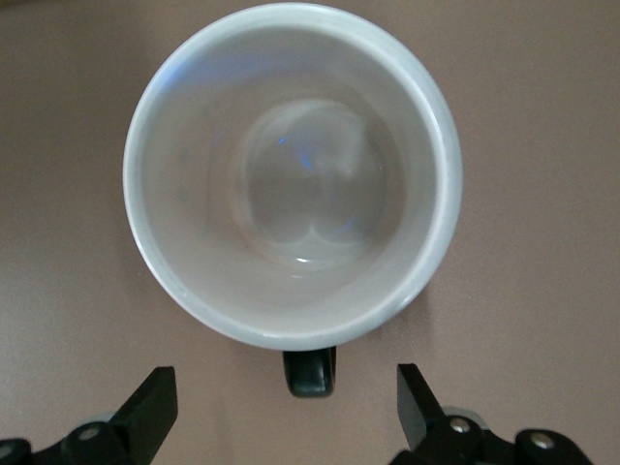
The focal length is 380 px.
Teleop question: on the wrist feed, do I drive up or down to aim at the mug located at (294, 174)? Answer: up
Distance from the jaw tips to the mug located at (294, 174) along the approach axis? In millimeters, please. Number only. Answer: 35
side-to-side offset of the mug located at (294, 174) from fingertips
In millimeters, please. Answer: right by 2
